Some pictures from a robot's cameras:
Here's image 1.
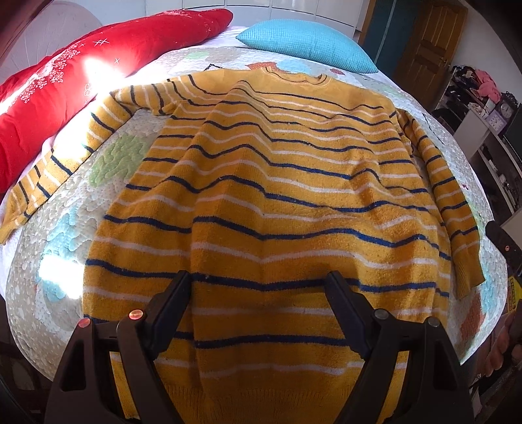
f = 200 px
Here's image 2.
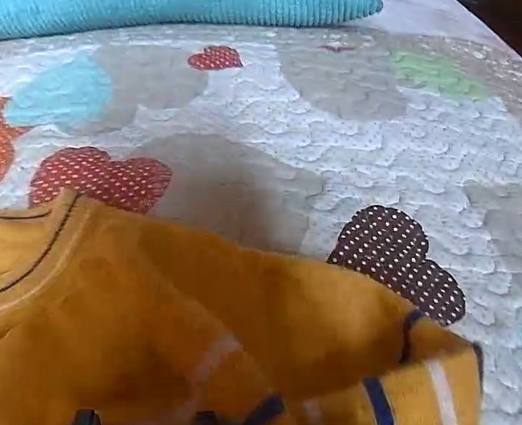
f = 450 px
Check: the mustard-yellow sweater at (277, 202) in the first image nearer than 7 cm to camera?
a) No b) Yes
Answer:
a
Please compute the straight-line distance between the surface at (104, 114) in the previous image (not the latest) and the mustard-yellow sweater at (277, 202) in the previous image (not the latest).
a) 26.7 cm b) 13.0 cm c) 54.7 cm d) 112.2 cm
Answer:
a
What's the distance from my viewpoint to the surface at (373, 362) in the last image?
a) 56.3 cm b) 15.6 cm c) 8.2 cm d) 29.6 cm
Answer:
b
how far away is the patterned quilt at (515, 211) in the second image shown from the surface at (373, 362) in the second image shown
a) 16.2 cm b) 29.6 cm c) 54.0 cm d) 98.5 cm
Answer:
a
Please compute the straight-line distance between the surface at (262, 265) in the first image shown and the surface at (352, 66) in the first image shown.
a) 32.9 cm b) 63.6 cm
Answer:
b
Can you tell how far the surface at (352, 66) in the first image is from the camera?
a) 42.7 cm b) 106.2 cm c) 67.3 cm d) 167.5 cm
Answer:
a
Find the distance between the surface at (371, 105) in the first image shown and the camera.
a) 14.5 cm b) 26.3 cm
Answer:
b
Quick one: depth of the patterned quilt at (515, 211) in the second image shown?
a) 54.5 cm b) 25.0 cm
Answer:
b
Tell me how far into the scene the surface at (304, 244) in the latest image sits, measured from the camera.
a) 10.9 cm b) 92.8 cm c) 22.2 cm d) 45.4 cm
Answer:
c
